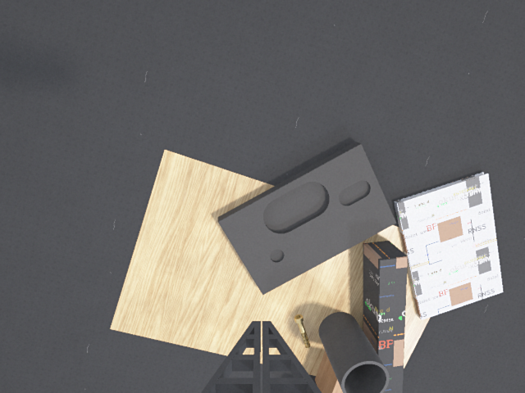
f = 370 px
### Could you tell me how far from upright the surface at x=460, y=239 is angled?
90 degrees

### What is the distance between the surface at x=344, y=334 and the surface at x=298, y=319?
0.06 m

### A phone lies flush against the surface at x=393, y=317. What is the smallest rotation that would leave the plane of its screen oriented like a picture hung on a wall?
90 degrees

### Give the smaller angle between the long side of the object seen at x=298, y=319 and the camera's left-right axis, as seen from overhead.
73 degrees

